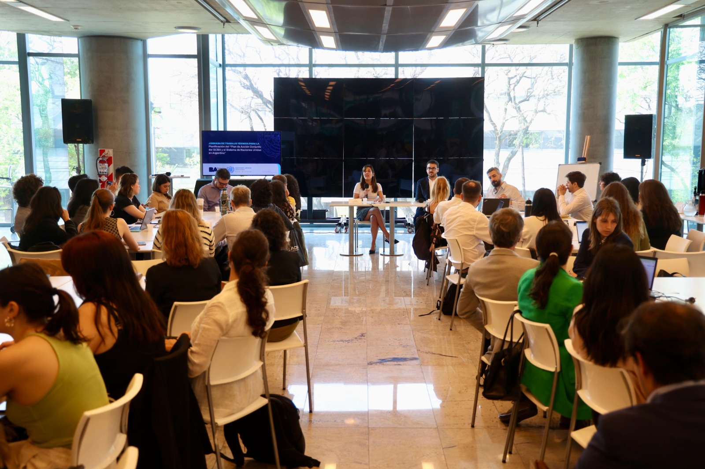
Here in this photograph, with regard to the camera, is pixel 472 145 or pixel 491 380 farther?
pixel 472 145

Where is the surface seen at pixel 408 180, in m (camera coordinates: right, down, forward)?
(1.12, -1.08, 11.92)

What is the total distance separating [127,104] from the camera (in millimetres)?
11234

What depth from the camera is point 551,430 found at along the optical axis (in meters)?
3.58

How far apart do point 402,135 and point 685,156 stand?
16.3ft

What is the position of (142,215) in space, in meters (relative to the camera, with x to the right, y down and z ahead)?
(-2.44, -0.22, 6.95)

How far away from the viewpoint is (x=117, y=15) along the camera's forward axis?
9.24 m

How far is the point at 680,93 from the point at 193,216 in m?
8.39

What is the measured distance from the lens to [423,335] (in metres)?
5.48

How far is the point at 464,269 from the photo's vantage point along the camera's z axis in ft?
19.8

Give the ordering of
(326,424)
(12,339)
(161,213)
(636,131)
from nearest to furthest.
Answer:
1. (12,339)
2. (326,424)
3. (161,213)
4. (636,131)

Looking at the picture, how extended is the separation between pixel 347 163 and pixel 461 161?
7.34 ft

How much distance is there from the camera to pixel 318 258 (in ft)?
30.4

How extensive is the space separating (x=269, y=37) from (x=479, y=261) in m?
5.71

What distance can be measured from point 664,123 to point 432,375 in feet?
26.4

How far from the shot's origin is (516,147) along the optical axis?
490 inches

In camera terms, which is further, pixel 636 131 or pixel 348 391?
pixel 636 131

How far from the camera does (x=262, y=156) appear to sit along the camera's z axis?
1151cm

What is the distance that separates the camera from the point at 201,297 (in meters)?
3.50

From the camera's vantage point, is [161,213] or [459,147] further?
[459,147]

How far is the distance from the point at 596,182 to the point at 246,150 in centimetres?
625

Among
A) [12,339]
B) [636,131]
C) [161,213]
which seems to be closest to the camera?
[12,339]

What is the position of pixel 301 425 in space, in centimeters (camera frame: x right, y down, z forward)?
(-32, 119, 375)
